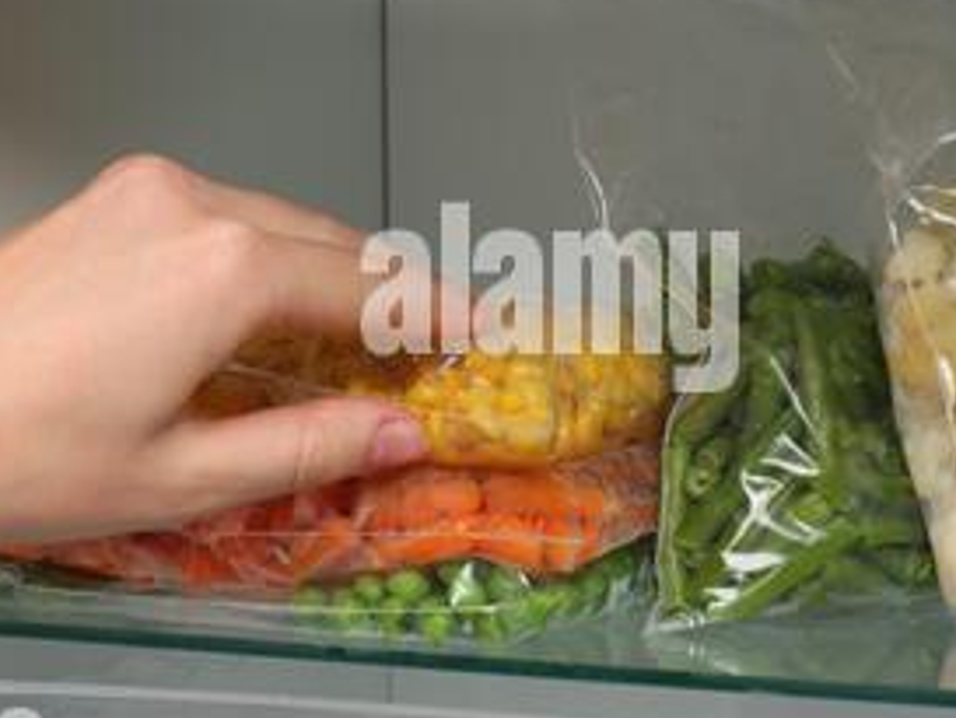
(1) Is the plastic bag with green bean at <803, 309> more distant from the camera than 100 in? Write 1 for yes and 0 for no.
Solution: 0
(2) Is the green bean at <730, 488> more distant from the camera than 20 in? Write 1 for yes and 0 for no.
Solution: 1
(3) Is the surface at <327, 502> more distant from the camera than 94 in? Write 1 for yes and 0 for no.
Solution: 0
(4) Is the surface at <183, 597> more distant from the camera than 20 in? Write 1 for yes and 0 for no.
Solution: 1
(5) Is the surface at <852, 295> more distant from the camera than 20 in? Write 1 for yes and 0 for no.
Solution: 1
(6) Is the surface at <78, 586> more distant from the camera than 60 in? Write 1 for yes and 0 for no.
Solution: 0
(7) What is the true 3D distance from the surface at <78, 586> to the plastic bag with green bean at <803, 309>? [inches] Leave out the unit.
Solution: 9.3
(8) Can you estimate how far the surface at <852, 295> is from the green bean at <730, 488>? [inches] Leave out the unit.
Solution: 3.2
